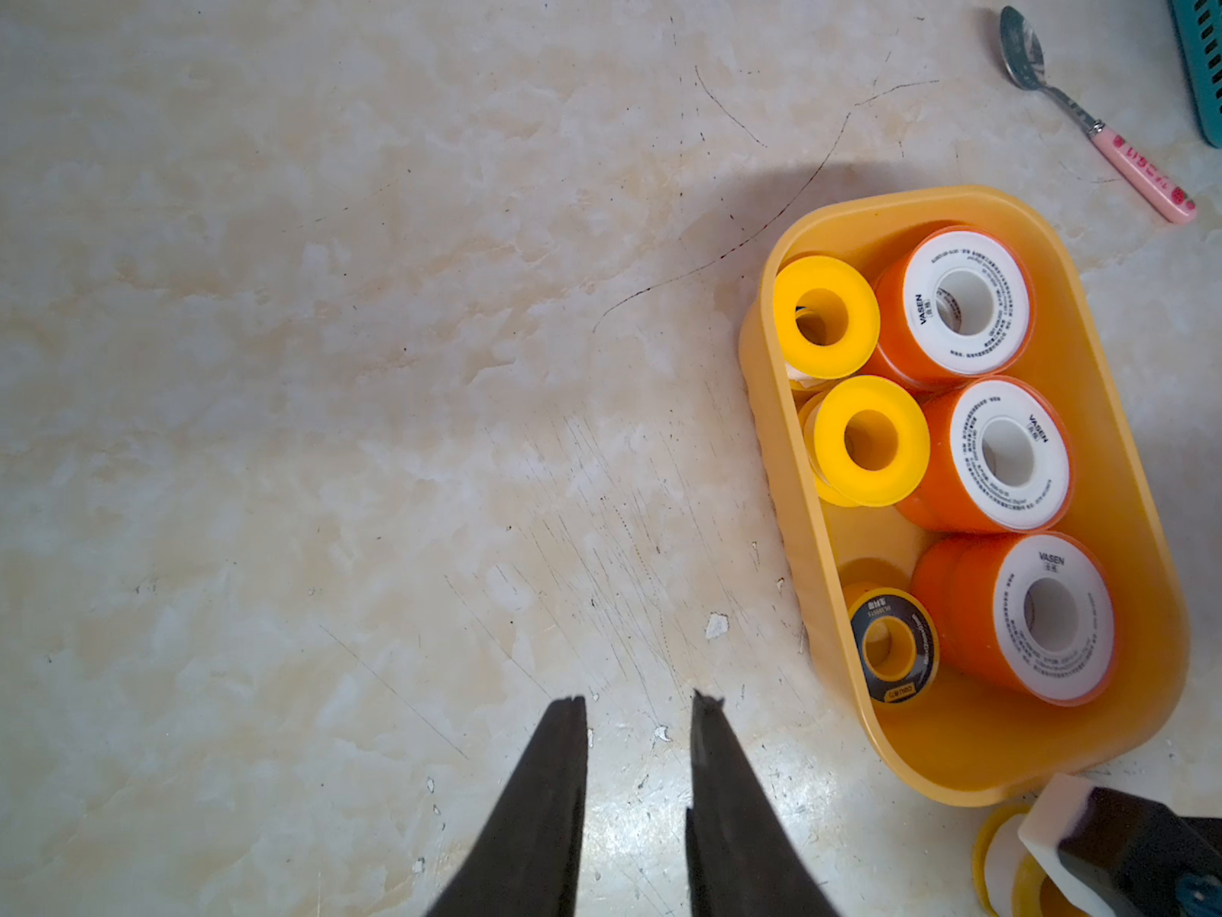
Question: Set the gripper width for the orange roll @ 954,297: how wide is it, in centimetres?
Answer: 7.5

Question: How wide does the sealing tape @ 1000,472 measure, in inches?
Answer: 2.7

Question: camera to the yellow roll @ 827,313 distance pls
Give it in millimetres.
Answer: 256

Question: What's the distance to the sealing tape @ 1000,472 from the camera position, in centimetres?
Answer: 25.1

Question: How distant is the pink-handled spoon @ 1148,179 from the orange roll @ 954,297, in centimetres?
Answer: 20.7

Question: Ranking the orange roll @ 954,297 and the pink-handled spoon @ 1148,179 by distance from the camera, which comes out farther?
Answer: pink-handled spoon

